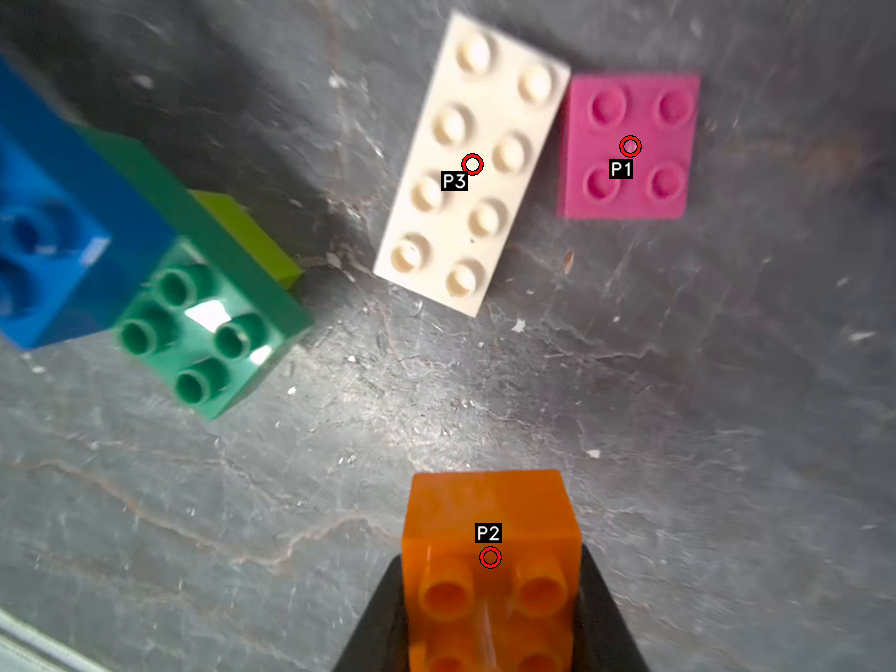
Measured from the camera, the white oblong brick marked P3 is 11.0 cm away.
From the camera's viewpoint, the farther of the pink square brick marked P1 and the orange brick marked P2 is the pink square brick.
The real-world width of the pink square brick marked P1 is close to 3.4 cm.
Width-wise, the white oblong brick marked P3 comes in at 3.3 cm.
